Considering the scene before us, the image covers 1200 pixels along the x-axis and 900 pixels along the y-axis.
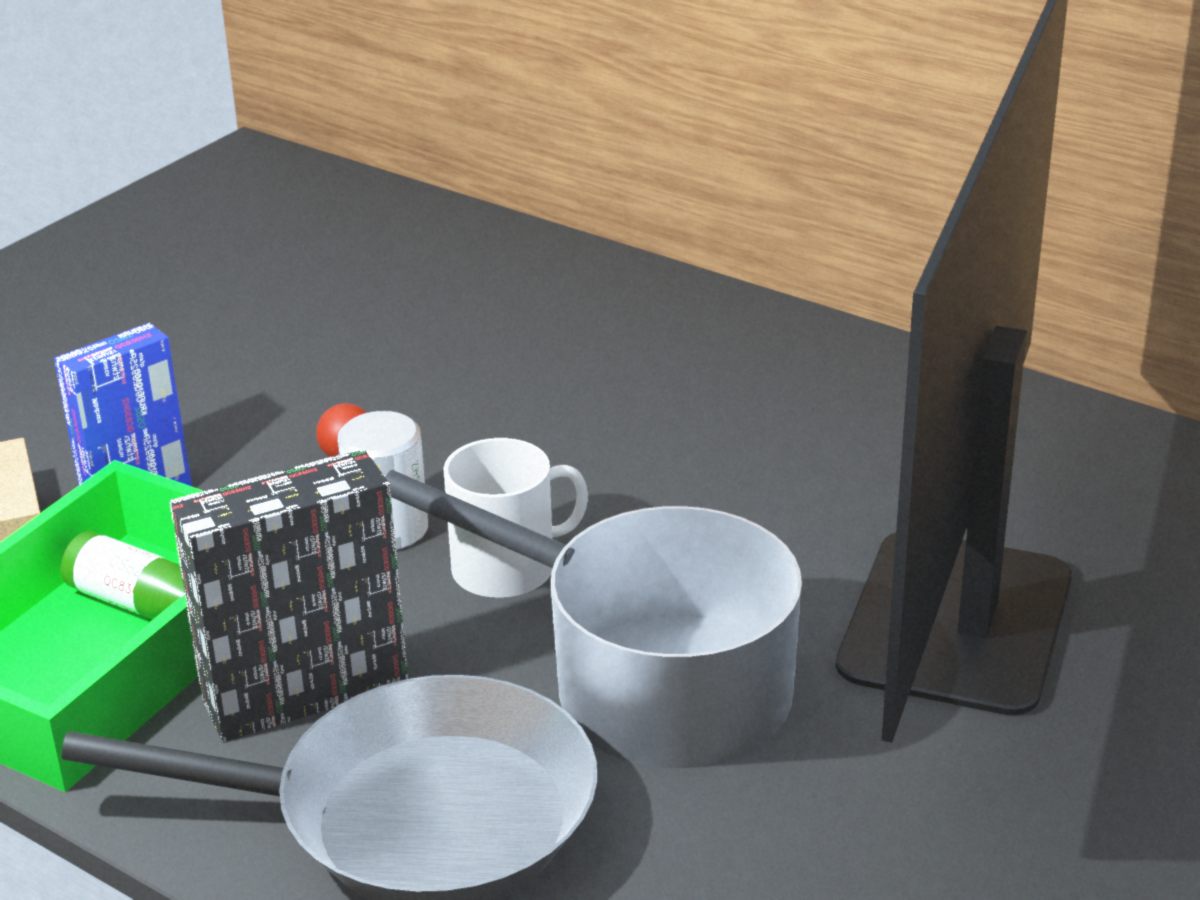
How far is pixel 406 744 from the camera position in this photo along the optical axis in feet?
5.422

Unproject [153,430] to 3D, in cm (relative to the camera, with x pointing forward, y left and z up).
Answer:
(190.9, 41.3, 1.8)

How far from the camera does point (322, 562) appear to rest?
1.618 m

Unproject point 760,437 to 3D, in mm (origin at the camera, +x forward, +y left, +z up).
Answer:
(2027, -158, 12)

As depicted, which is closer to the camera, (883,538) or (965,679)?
(965,679)

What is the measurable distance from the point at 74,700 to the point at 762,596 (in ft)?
1.851

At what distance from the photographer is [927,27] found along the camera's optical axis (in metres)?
2.009

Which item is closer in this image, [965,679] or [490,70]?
[965,679]

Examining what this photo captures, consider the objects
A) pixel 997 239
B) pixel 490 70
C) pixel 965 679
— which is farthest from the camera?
pixel 490 70

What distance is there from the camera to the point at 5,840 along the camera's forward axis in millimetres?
2732

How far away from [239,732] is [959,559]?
25.50 inches

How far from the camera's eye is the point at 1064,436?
2.017m

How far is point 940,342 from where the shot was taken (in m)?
1.375

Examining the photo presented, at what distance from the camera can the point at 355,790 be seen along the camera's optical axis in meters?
1.609

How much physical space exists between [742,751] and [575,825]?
0.606 ft

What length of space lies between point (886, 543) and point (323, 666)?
1.723 feet

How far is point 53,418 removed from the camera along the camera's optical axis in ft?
6.838

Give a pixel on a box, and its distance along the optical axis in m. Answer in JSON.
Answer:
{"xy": [291, 591], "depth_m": 1.619}
